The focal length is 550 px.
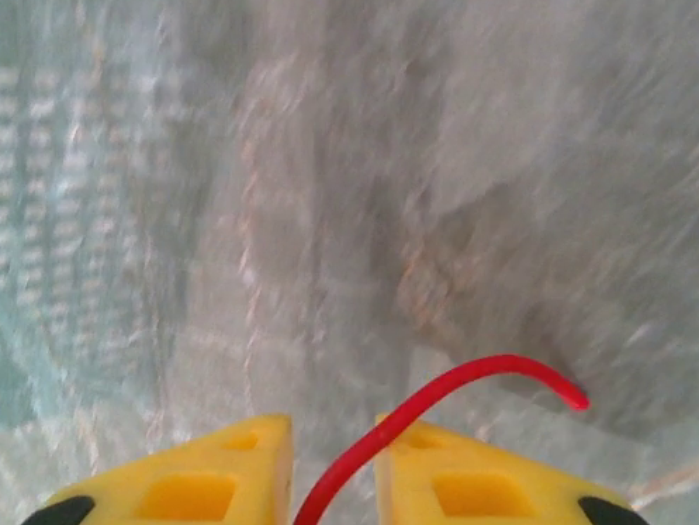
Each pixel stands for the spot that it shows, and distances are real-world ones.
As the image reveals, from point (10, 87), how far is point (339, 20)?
0.331ft

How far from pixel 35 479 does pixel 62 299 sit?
0.279ft

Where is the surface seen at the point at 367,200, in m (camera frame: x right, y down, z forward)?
(0.003, -0.012, 0.105)

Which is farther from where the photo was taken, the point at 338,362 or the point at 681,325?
the point at 338,362

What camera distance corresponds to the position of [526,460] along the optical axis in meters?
0.074

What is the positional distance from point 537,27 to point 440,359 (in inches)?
2.42

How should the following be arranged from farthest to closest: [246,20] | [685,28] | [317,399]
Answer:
[317,399] → [246,20] → [685,28]

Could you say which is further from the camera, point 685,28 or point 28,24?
point 28,24

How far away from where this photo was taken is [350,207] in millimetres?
107

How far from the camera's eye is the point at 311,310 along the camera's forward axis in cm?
11.9

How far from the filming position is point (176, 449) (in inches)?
3.01

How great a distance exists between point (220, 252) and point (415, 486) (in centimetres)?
7.5

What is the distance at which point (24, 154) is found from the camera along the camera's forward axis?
148 millimetres

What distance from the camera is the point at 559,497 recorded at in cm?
6.6

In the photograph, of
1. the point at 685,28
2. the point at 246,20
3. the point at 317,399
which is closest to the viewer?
the point at 685,28

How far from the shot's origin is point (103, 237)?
14.3 centimetres

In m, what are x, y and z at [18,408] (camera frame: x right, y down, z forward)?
(-0.116, 0.051, 0.191)

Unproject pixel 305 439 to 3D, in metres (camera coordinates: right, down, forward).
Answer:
(-0.010, 0.042, 0.131)

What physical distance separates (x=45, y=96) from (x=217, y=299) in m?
0.070

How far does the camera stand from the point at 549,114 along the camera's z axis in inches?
3.37

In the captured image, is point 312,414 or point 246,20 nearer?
point 246,20

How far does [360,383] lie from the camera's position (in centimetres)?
11.9
